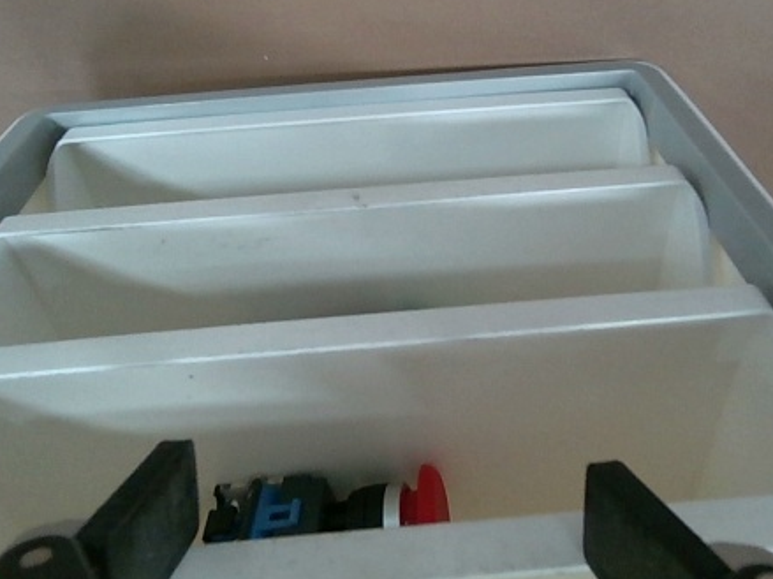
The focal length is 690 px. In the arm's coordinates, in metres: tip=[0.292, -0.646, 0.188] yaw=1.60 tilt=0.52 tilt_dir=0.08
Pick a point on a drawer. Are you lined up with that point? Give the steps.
Drawer: pixel (402, 569)
Where the gripper would land: (397, 481)
Offset right in the picture ~ 0.001 m
Offset up in the picture ~ 0.003 m
Picture right, in the arm's axes = (cos(yaw), sin(yaw)) = (cos(1.60), sin(1.60)) = (-0.029, 1.000)
Picture up, in the arm's axes = (-sin(yaw), cos(yaw)) = (-1.000, -0.029)
Move = offset right * picture right + offset up * picture up = 0.001 * (-0.029, 1.000) + 0.003 * (-1.000, -0.029) = (-0.003, 0.001) m
Goal = tip + move = (0.292, -0.646) + (-0.003, 0.001) = (0.289, -0.645) m
Distance to move = sqrt((-0.003)**2 + 0.001**2) = 0.003 m
Lined up (within 0.02 m)? 0.003 < 0.02, so yes
